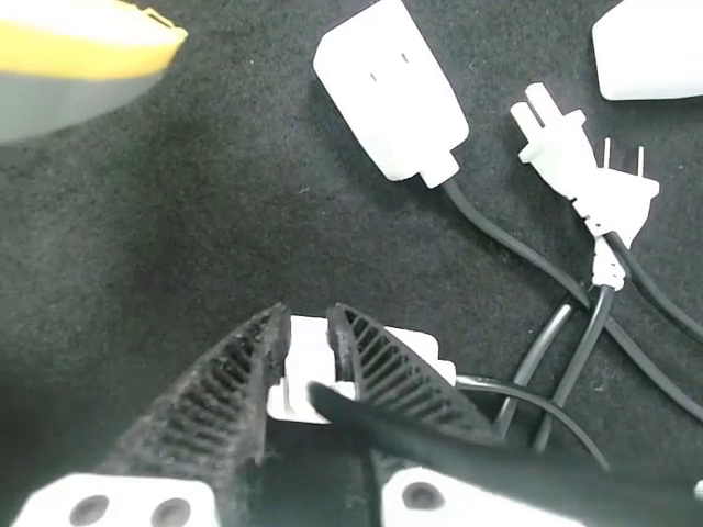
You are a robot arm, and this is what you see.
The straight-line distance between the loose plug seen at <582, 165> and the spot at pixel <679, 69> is 47 millimetres.
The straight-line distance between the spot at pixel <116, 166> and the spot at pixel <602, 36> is 170 millimetres.
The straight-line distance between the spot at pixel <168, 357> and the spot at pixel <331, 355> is 62 millimetres.
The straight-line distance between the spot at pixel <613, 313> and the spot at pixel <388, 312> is 80 millimetres.
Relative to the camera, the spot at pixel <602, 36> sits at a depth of 176 millimetres.
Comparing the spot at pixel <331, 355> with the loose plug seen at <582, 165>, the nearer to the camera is the spot at pixel <331, 355>.
